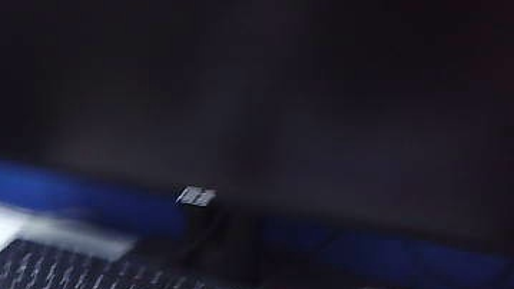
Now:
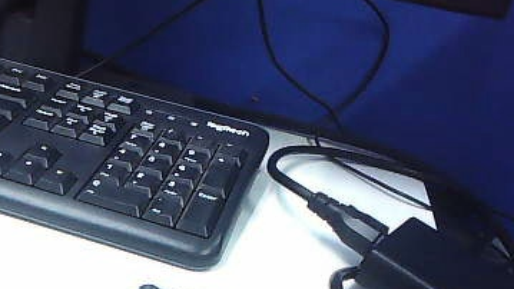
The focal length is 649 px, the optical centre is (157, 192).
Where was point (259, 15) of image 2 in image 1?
hidden
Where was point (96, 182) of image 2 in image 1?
out of view
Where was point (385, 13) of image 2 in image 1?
out of view
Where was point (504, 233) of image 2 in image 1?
out of view
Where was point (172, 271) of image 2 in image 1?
out of view
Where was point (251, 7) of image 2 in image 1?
hidden
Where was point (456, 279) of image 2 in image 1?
out of view
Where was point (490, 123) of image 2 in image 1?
out of view
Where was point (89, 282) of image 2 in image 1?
out of view
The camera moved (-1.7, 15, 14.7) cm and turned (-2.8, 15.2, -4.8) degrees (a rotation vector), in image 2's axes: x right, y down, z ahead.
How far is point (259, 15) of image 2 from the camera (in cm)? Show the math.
Match in image 1: hidden, so can't triangulate
Depth by eye ≈ 54.4 cm
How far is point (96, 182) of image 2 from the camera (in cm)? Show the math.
Match in image 1: out of view, so can't triangulate
Depth by eye ≈ 36.0 cm
